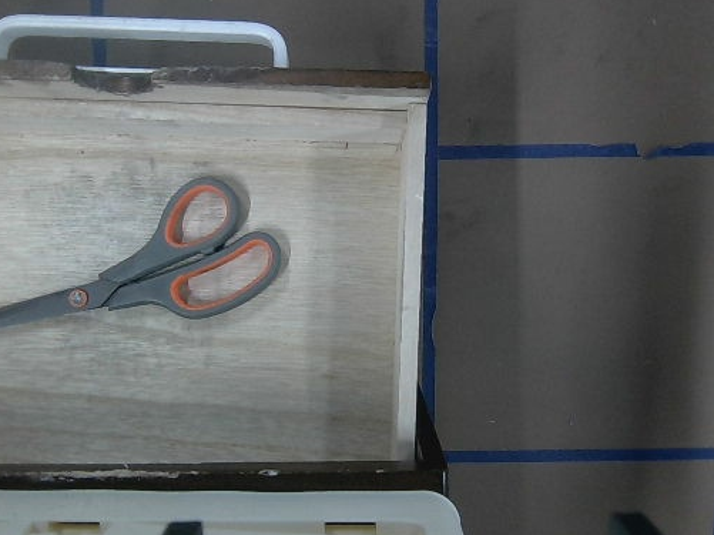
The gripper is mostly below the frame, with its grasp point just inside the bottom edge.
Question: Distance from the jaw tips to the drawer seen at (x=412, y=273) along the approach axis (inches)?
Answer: 7.5 in

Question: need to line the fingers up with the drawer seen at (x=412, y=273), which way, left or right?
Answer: right

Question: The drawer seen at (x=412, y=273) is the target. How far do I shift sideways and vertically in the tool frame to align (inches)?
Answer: 0.7 in to the right and 1.9 in up

